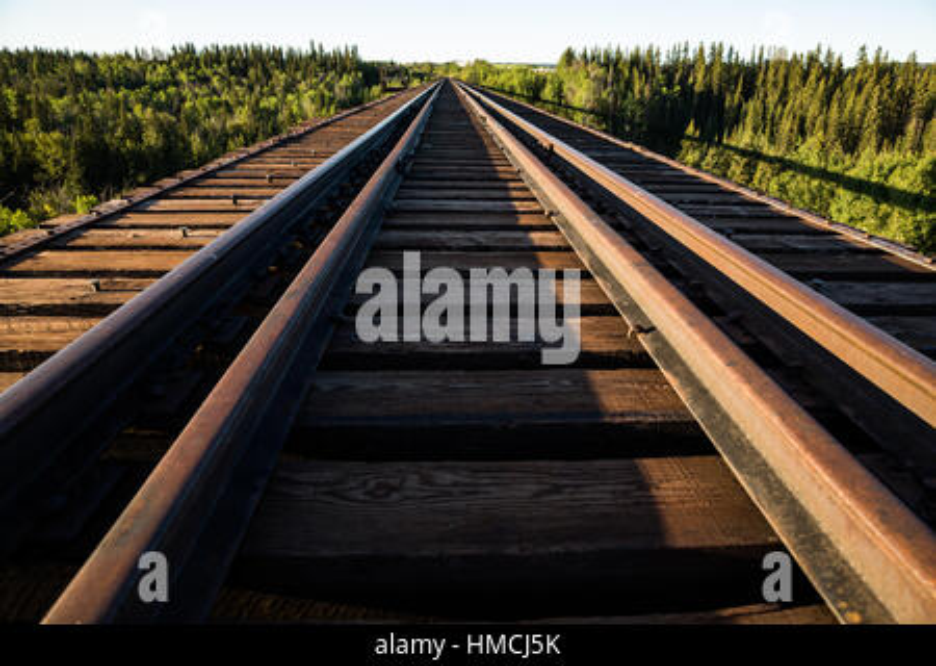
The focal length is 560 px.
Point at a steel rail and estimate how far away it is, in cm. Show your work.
Position in the image: (231, 421)
Endpoints: (94, 621), (435, 88)
Size in the image = sqrt((435 - 94)^2 + (621 - 88)^2) = 633 px
Physical size: about 86.4 cm
Distance from the camera = focal length * physical size / size in the image = 560 * 86.4 / 633 = 76.4 cm
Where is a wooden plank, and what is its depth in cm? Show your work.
Position in the image: (506, 527)
Endpoints: (252, 527), (768, 527)
Size in the image = 768 - 252 = 516 px
Physical size: about 75.0 cm
Distance from the camera = focal length * physical size / size in the image = 560 * 75.0 / 516 = 81.4 cm
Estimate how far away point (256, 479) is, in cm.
84.4
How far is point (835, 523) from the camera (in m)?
0.715
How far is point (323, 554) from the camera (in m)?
0.772
